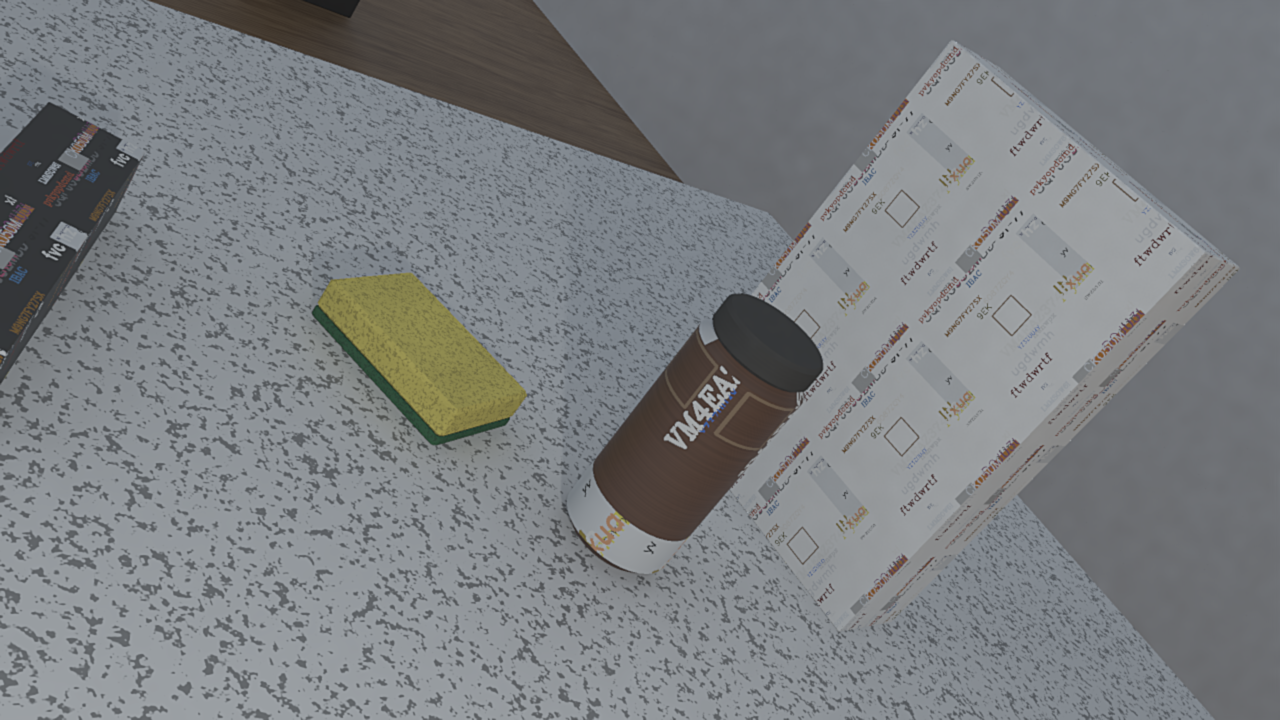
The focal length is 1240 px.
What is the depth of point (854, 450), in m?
0.696
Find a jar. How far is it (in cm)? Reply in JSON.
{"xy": [693, 434], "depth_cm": 57.3}
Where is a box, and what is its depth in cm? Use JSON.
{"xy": [958, 332], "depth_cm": 66.1}
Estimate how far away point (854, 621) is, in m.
0.697
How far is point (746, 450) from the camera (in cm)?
57.9
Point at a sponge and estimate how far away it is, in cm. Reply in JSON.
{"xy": [419, 355], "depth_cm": 61.3}
